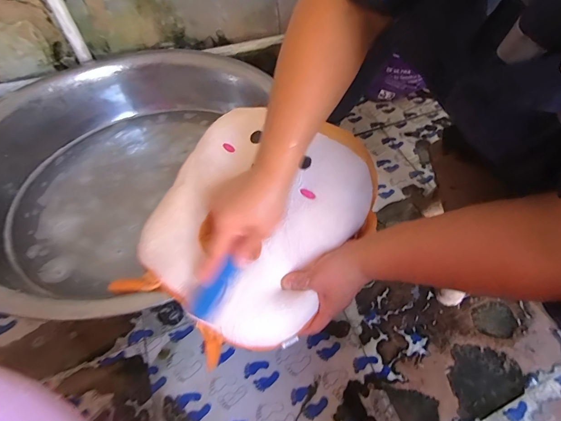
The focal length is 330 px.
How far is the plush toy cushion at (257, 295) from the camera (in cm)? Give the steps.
Endpoints: (363, 144), (207, 365)
Actual span ≈ 35.0 cm
Span in the image = √((363 - 207)² + (365 - 144)²) = 271 px
Depth = focal length · actual span / span in the image = 330 · 35.0 / 271 = 42.6 cm
